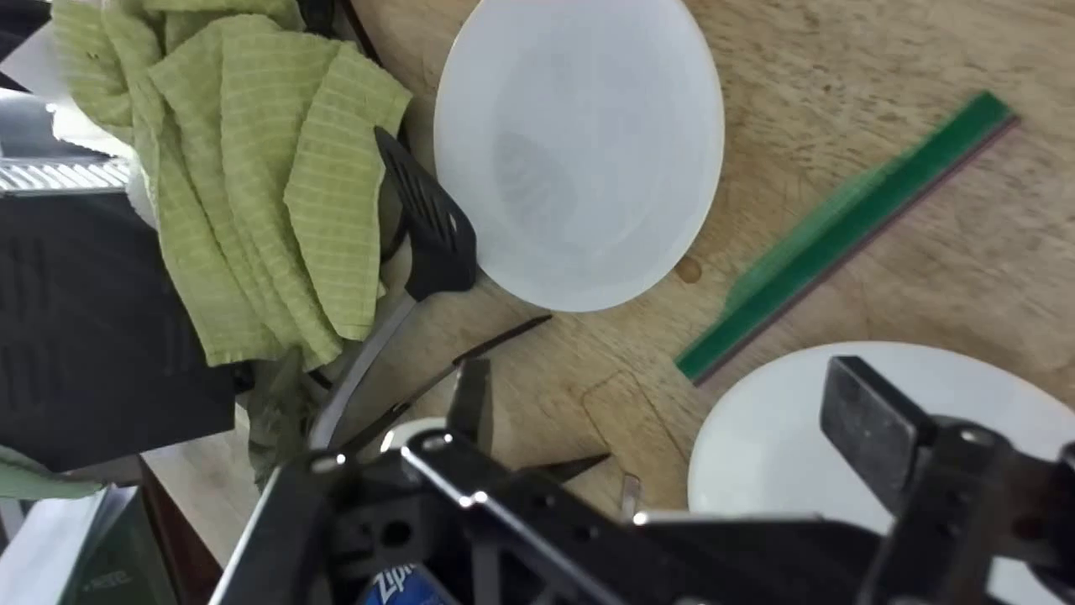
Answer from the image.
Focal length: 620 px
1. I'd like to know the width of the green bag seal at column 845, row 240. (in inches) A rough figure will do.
It's about 1in across.
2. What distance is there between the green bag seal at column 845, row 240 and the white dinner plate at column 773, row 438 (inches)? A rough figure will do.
Around 4in, point to point.
